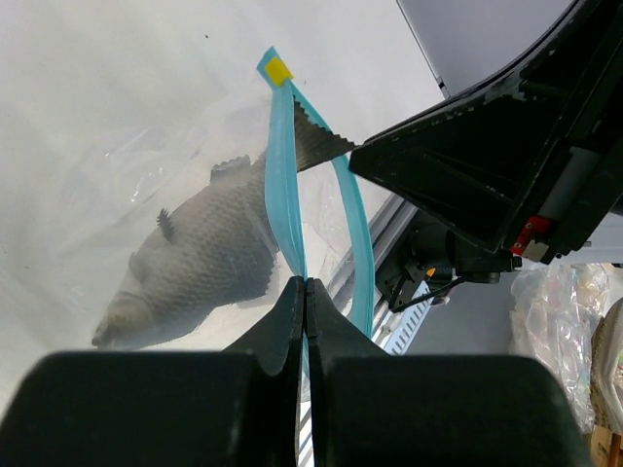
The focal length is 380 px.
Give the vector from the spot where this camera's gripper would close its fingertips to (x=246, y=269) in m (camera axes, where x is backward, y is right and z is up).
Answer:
(-0.083, -0.039, 0.000)

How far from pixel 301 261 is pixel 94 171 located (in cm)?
24.5

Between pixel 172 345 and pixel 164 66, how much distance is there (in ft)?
0.834

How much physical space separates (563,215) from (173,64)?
343mm

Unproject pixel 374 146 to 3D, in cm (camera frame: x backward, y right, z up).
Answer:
(-17.7, 2.9, 4.2)

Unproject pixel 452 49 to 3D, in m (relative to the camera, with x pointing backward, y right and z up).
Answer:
(-0.629, 0.233, 0.315)

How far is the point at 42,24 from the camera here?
290 millimetres

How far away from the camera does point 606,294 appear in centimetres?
75.3

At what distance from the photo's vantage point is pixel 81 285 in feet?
0.976

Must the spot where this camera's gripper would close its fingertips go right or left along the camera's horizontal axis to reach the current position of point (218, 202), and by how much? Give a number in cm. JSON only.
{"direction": "left", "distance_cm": 5.6}

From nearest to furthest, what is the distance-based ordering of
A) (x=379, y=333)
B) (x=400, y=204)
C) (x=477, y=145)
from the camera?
1. (x=477, y=145)
2. (x=379, y=333)
3. (x=400, y=204)

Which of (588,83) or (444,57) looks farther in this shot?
(444,57)

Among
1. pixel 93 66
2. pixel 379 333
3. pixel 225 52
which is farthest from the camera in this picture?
pixel 379 333

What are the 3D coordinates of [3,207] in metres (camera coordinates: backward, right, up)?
(-0.271, -0.223, 0.021)

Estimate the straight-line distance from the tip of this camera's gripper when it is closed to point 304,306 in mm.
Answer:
39

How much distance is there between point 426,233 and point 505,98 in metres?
0.397

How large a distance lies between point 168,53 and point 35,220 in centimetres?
18.7

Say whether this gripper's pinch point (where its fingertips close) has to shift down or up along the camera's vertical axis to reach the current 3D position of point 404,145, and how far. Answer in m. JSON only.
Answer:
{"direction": "up", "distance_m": 0.060}

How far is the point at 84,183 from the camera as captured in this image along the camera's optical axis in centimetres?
30.2

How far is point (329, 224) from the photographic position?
1.493ft

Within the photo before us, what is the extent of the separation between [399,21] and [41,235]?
53.7cm

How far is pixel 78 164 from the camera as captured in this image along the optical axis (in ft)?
0.985

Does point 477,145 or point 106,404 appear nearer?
point 106,404

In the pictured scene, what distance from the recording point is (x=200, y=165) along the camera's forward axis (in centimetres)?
36.1

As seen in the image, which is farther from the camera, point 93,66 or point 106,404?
point 93,66

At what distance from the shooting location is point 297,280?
135 mm

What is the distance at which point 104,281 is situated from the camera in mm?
308
